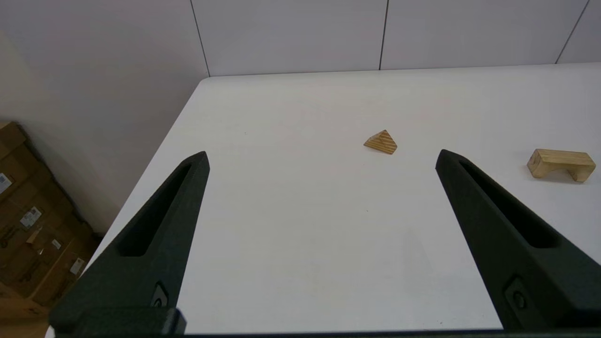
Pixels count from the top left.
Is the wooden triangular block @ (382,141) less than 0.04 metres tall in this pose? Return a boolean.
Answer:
True
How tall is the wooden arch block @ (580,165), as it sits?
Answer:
Its top is 0.04 metres up.
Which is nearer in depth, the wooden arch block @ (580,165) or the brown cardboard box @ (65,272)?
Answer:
The wooden arch block is closer to the camera.
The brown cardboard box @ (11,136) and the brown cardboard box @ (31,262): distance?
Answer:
About 0.40 metres, straight-line.
